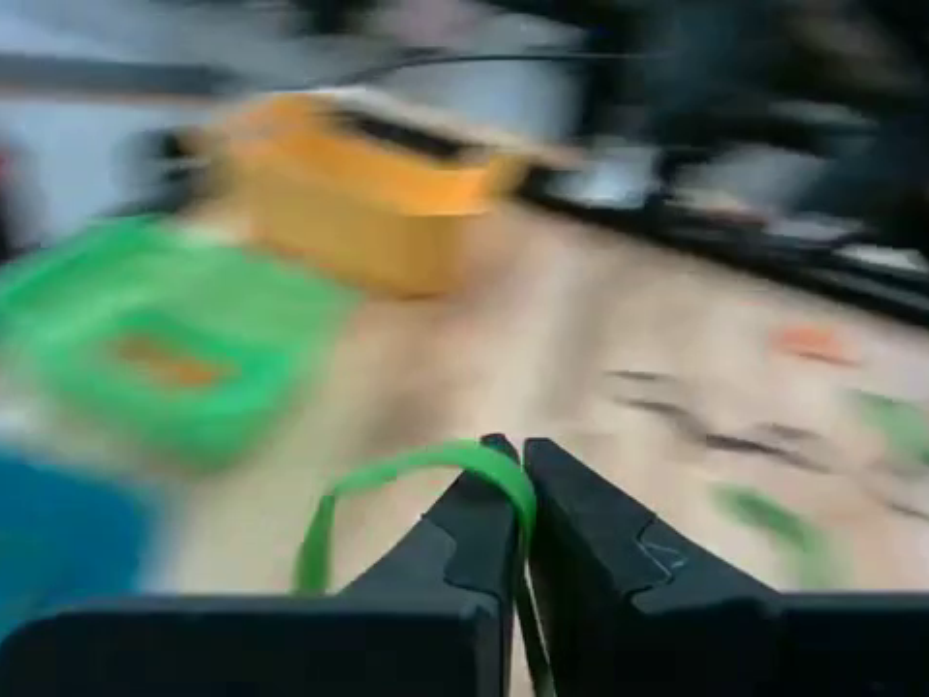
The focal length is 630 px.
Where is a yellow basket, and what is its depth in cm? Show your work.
Location: (362, 204)
Edges: (217, 152), (462, 226)
Size in the image = sqrt((462 - 217)^2 + (226 - 152)^2) = 256 px
Real size ≈ 17.3 cm
Depth = focal length * real size / size in the image = 630 * 17.3 / 256 = 42.6 cm
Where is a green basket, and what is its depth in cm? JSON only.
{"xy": [169, 328], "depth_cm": 38.5}
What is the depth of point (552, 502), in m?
0.08
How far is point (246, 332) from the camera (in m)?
0.38
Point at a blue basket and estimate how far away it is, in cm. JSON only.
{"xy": [60, 558], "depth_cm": 25.9}
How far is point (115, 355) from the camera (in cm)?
35.8
